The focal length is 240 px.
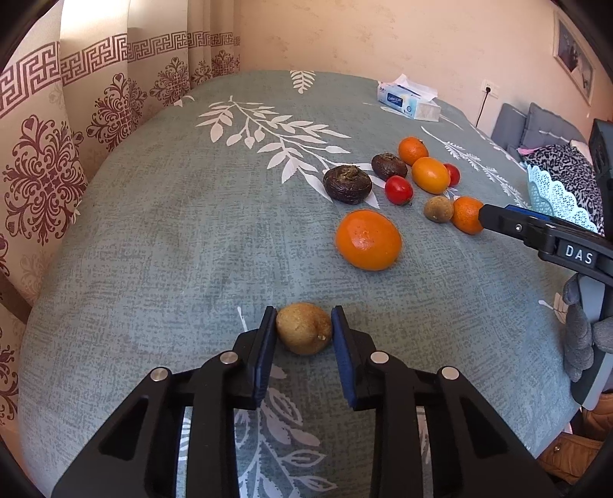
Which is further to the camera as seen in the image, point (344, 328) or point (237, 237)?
point (237, 237)

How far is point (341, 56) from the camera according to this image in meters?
0.872

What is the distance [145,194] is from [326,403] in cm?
20.8

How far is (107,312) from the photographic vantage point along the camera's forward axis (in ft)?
0.352

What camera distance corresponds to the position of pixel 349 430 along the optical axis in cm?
8.6

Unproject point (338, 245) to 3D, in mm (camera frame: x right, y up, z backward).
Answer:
(21, 5, -146)

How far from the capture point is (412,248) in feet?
0.549

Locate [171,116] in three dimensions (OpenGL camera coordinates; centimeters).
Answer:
(-21.6, 22.2, -29.2)

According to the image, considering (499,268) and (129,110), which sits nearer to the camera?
(499,268)

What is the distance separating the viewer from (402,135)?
318mm

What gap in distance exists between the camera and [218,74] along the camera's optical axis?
2.041ft

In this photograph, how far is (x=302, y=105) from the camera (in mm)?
351

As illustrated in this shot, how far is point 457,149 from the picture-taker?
32.8 cm

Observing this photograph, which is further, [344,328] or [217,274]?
[217,274]

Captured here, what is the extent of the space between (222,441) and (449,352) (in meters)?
0.137

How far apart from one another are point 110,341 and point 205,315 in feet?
0.218

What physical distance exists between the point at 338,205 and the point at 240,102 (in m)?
0.315

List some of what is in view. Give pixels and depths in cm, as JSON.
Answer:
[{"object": "small tan-brown round fruit", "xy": [305, 328], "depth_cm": 10.5}]
